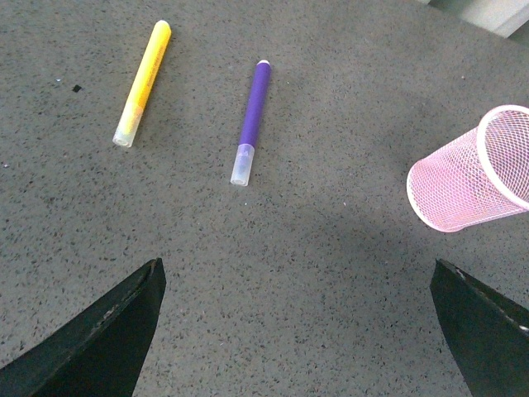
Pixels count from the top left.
forward TCP travel left to the purple pen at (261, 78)	10.3 inches
offset from gripper axis to the purple pen	Left: 0.4 inches and up: 0.6 inches
